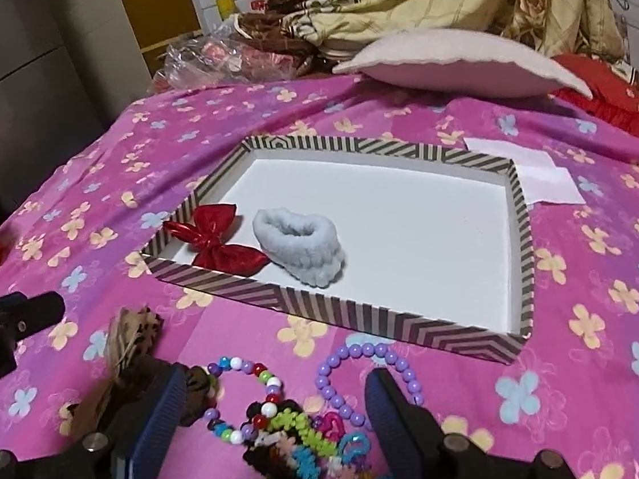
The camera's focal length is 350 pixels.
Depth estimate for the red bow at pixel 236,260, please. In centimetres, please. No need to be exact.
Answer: 31 cm
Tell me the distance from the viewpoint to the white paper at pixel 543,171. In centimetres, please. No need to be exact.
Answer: 31 cm
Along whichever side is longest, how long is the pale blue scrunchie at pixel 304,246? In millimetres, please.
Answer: 73 mm
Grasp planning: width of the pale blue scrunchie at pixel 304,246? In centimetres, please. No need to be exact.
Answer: 5 cm
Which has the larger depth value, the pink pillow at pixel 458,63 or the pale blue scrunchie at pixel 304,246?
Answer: the pink pillow
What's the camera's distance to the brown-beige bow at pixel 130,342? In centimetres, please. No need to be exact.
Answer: 26 cm
